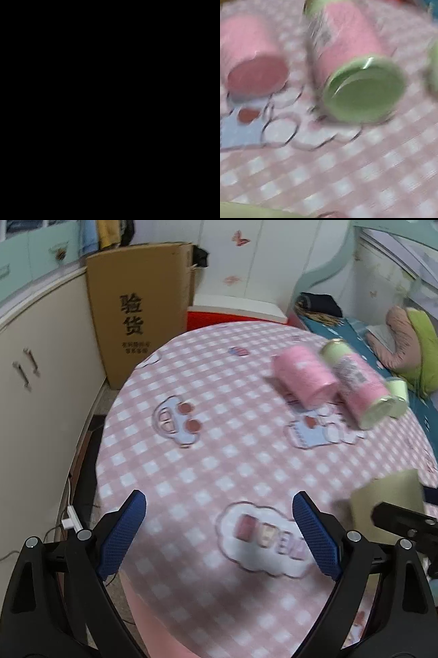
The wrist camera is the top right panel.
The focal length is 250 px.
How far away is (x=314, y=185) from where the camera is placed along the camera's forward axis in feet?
0.570

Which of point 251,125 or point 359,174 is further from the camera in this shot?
point 251,125

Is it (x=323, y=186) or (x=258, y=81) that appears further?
(x=258, y=81)

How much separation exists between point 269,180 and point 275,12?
252mm

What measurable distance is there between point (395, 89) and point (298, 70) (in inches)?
4.27

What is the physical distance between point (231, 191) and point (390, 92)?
0.140 metres

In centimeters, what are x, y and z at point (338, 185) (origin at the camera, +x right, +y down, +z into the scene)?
(0.8, 5.4, 17.6)

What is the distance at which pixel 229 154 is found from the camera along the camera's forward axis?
0.610ft

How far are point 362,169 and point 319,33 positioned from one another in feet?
0.368

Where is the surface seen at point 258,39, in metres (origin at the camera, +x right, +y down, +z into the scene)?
(-0.054, -0.059, 0.198)

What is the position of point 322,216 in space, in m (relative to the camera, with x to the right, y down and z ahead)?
(-0.002, 0.072, 0.160)

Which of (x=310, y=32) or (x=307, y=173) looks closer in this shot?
(x=307, y=173)

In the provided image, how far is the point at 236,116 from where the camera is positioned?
0.692 ft

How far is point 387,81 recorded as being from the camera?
0.177 metres

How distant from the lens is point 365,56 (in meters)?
0.167

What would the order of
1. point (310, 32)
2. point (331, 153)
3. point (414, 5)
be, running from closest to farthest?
point (331, 153) → point (310, 32) → point (414, 5)

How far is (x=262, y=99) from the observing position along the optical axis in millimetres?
226

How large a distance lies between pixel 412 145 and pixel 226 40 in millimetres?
179

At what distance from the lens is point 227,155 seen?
0.186 meters

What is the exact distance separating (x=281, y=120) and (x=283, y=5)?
21.6 cm

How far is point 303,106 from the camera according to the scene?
0.221 m

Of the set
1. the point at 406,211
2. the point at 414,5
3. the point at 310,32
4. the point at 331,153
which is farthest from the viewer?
the point at 414,5

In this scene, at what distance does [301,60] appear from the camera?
0.263m
